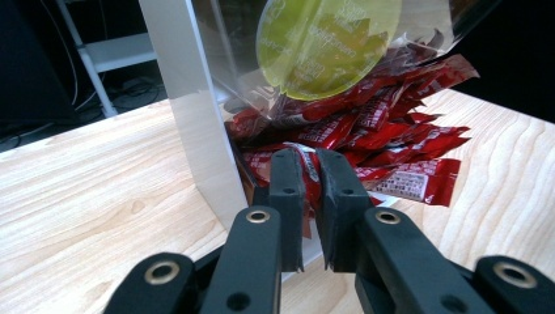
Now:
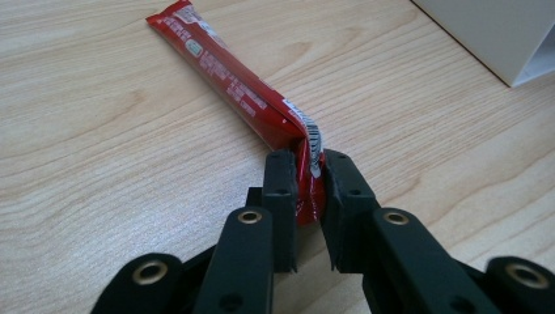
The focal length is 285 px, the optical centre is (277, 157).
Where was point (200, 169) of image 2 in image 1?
out of view
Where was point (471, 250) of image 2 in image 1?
out of view
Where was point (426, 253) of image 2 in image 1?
on the gripper
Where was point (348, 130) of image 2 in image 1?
out of view
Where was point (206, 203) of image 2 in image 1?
out of view
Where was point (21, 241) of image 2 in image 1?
out of view
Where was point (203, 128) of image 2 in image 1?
out of view
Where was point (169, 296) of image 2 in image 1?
on the gripper
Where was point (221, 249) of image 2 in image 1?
on the gripper
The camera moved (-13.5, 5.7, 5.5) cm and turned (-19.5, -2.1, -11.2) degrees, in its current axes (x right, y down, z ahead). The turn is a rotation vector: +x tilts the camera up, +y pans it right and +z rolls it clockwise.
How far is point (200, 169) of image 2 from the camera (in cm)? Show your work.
Same point in image 1: out of view, so can't triangulate
Depth ≈ 11.5 cm
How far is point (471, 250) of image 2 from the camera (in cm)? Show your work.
Same point in image 1: out of view, so can't triangulate
Depth ≈ 10.6 cm
